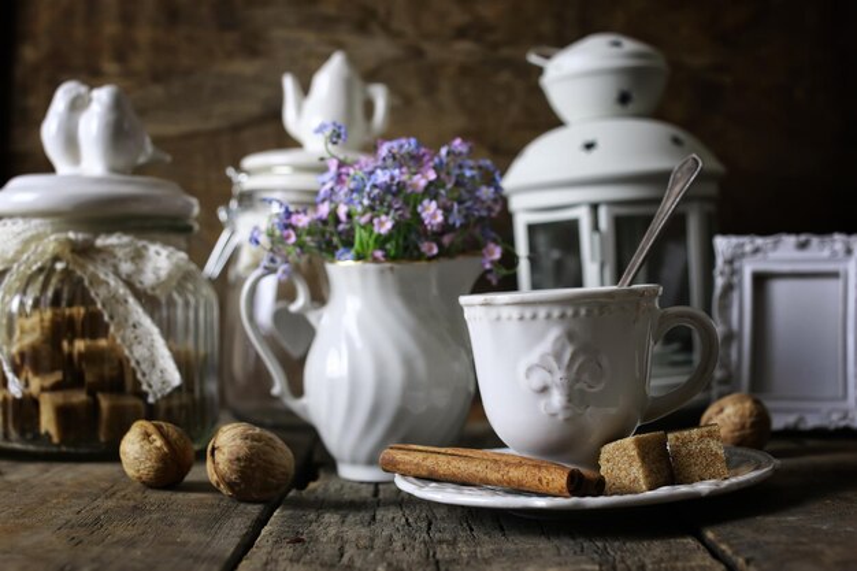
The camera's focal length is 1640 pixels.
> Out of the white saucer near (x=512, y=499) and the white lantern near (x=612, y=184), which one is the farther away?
The white lantern.
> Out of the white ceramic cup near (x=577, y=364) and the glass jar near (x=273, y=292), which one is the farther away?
The glass jar.
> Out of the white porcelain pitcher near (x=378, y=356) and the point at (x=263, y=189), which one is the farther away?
The point at (x=263, y=189).
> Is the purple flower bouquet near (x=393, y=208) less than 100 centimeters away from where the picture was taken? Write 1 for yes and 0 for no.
1
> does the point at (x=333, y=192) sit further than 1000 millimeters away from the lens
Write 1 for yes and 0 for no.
0
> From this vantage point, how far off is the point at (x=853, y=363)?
83.5 centimeters.
